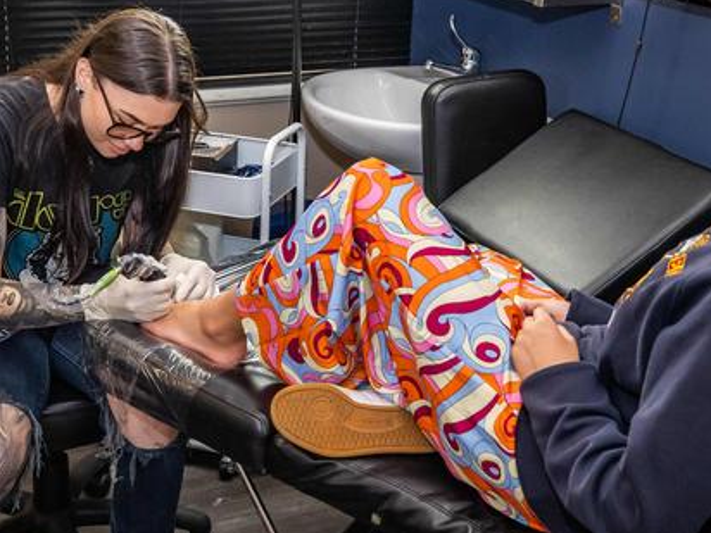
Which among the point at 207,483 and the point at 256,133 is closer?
the point at 207,483

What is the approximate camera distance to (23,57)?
2.51m

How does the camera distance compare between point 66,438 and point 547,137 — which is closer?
point 66,438

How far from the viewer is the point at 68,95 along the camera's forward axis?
1.71 meters

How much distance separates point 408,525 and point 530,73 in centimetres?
129

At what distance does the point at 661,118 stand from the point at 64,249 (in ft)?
3.91

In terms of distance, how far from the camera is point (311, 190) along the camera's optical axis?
3.02m

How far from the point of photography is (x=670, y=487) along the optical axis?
41.8 inches

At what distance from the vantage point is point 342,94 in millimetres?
2621

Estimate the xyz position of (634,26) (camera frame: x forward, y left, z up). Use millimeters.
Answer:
(2159, -582, 502)

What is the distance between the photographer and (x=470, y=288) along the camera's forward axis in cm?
136

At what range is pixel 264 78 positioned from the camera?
110 inches

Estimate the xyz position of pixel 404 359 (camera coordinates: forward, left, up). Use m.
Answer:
(1.38, -0.06, -0.12)

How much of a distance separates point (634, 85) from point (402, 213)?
39.0 inches

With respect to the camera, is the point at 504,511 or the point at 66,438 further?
the point at 66,438

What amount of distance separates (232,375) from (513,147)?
103 centimetres

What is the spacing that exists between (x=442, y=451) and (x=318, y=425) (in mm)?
165

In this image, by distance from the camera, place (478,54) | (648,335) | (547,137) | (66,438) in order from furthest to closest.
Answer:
(478,54) > (547,137) > (66,438) > (648,335)

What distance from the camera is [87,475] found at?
2.21m

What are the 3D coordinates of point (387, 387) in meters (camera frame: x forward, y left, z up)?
(1.44, -0.04, -0.17)

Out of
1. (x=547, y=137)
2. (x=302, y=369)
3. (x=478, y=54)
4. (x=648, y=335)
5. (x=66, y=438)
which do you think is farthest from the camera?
(x=478, y=54)

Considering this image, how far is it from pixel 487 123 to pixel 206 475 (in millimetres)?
996

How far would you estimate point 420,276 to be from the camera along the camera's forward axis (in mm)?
1352
